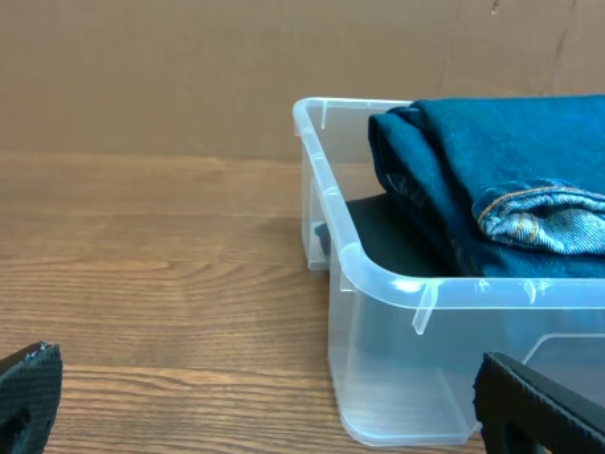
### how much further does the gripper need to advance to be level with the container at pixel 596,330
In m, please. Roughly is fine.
About 0.08 m, forward only.

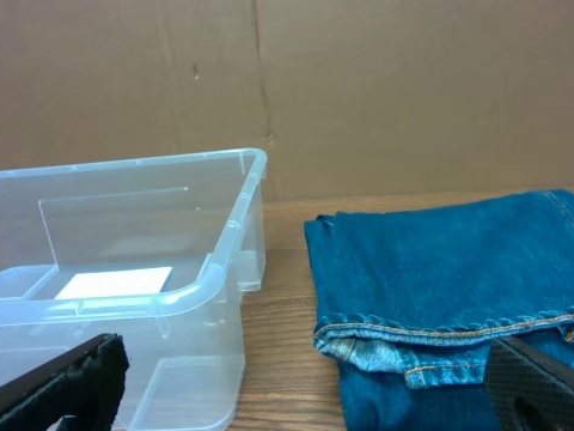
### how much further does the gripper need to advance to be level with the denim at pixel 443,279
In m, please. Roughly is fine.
About 0.21 m, forward only.

